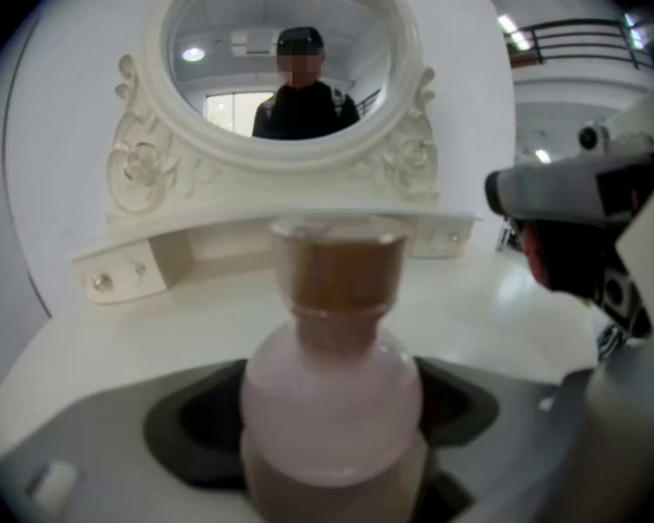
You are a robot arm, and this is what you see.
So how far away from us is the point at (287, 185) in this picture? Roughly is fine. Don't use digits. two hundred seventy-seven millimetres
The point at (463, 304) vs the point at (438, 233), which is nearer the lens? the point at (463, 304)
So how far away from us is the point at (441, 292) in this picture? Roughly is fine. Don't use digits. two hundred millimetres
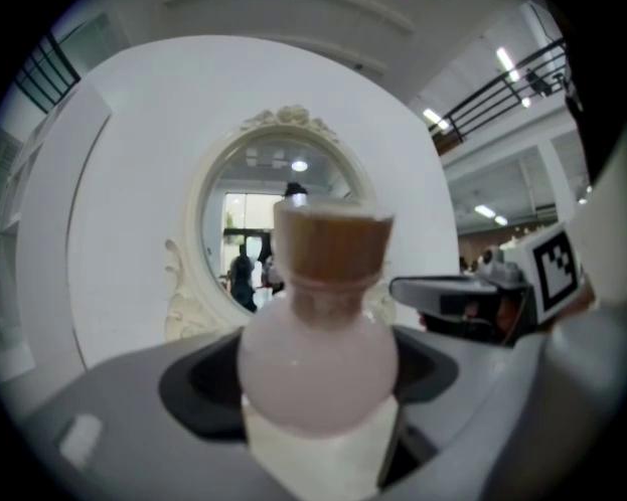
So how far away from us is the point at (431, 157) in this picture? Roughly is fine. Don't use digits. six hundred thirty-nine millimetres
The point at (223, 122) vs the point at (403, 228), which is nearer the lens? the point at (223, 122)
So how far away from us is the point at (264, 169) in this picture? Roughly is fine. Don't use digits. three hundred ninety-one millimetres
